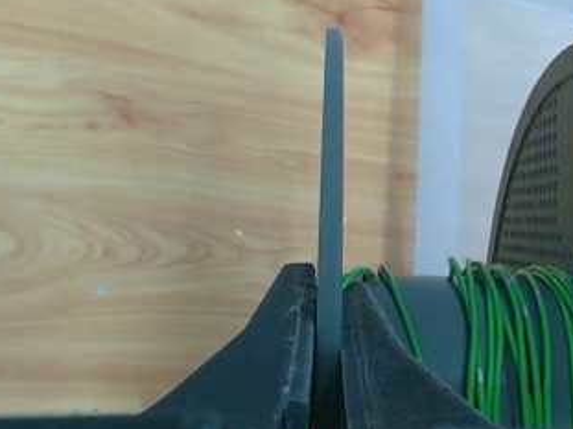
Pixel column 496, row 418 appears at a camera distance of 16 cm.
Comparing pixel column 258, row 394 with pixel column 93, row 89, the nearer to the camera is pixel column 258, row 394.
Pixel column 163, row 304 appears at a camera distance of 44 cm.
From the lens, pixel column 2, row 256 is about 42 cm away.
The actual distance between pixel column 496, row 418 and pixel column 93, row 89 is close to 36 cm.
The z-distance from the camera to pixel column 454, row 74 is 47 cm.
